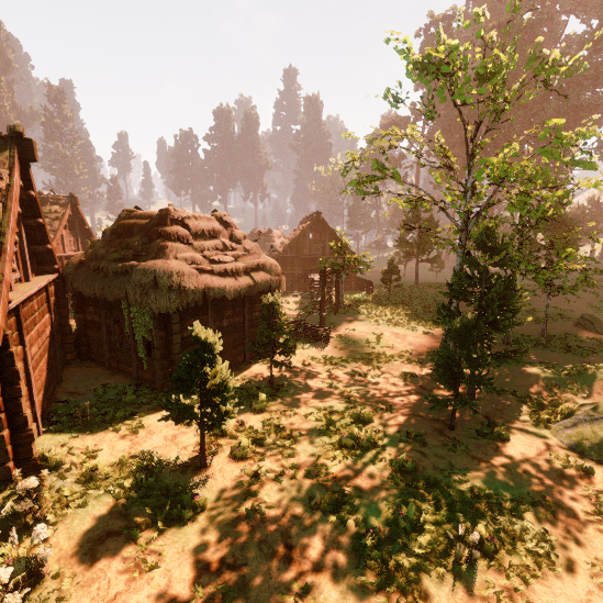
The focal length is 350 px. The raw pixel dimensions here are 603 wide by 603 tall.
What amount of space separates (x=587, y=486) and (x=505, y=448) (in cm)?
198

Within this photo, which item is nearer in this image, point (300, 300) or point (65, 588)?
point (65, 588)

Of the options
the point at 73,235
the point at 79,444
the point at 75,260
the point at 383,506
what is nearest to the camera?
the point at 383,506

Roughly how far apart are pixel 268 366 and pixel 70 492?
8.82 m

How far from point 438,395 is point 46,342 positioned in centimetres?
1388

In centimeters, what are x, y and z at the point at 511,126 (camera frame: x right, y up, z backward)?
(2446, 2020, -4062)

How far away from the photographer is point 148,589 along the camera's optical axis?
573cm

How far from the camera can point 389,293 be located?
2969 cm

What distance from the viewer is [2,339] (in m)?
7.61

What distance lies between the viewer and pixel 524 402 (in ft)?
40.3

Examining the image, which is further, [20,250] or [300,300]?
[300,300]

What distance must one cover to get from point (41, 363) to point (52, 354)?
5.52 ft

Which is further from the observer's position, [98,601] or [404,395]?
[404,395]

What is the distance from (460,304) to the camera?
90.9 feet

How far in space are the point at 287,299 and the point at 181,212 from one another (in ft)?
54.6

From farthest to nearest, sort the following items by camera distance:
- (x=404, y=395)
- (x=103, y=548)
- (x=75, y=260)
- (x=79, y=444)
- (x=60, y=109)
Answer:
(x=60, y=109) > (x=75, y=260) > (x=404, y=395) > (x=79, y=444) > (x=103, y=548)

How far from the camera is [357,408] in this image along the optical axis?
1199 centimetres

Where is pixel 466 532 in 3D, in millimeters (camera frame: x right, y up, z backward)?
(3264, -4563, -6539)

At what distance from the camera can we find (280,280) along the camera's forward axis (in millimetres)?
16671

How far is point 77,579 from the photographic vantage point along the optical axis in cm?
591

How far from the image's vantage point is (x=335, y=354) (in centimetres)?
1818

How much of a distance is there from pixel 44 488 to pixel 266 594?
5.12 m

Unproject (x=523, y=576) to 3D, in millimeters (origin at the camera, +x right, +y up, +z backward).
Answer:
(3864, -4779, -5658)
